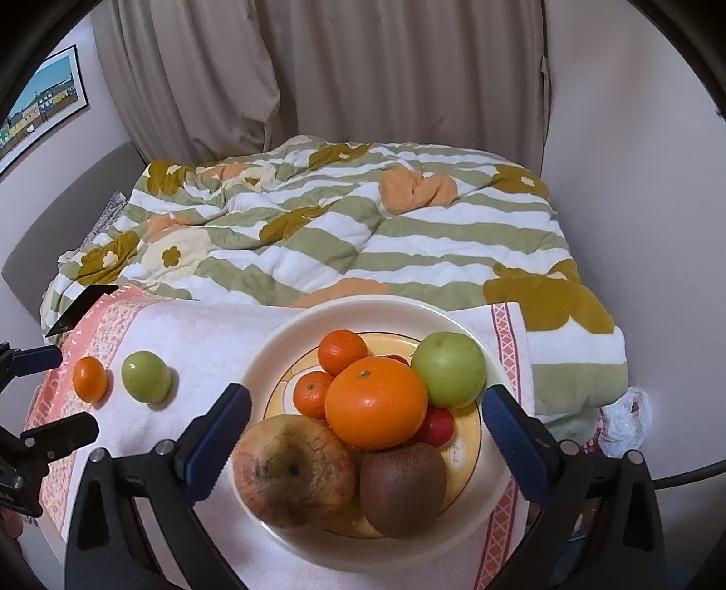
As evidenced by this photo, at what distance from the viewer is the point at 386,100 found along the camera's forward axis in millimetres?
945

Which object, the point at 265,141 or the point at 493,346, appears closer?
the point at 493,346

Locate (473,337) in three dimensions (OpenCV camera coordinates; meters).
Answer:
(0.079, 0.020, 0.190)

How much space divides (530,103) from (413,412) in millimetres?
1247

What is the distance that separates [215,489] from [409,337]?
0.207m

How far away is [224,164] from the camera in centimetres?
100.9

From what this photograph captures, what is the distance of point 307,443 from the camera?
132mm

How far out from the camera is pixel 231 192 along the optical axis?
2.618 ft

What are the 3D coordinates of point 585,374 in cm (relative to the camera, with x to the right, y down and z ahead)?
(30.0, 8.8, 28.1)

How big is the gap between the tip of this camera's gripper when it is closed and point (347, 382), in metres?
0.022

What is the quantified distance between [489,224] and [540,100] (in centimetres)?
71.0

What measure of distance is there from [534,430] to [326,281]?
1.636ft

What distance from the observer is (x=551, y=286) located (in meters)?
0.355

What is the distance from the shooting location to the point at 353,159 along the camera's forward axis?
0.896m

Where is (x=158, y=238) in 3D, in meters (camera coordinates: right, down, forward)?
(-0.666, -0.231, 0.703)

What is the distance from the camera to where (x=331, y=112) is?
3.359 ft

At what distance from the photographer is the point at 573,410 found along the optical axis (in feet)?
0.968

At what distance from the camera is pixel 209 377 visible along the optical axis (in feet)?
0.763

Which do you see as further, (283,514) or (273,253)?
(273,253)

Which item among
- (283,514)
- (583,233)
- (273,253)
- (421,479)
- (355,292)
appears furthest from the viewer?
(583,233)

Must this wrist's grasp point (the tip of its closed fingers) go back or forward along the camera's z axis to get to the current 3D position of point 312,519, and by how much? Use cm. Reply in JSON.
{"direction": "back", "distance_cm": 1.9}

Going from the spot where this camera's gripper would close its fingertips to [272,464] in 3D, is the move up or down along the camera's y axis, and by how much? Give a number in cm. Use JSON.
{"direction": "down", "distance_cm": 4.3}

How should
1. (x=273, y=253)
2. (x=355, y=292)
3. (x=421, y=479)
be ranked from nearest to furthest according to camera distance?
(x=421, y=479) < (x=355, y=292) < (x=273, y=253)

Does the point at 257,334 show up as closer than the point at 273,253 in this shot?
Yes

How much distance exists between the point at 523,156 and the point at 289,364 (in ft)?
4.208

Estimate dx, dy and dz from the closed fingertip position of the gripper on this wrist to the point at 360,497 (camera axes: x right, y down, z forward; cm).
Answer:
(-0.3, 7.0, 0.3)

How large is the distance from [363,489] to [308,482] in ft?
0.108
